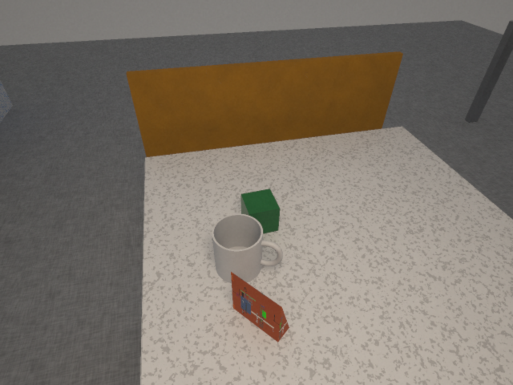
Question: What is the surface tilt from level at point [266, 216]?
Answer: 90°.

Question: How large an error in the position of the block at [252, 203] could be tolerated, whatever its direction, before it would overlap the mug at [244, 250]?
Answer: 2.7 cm.

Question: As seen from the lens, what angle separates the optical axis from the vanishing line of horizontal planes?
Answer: 40°.

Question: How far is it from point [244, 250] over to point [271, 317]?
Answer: 10.6 cm.

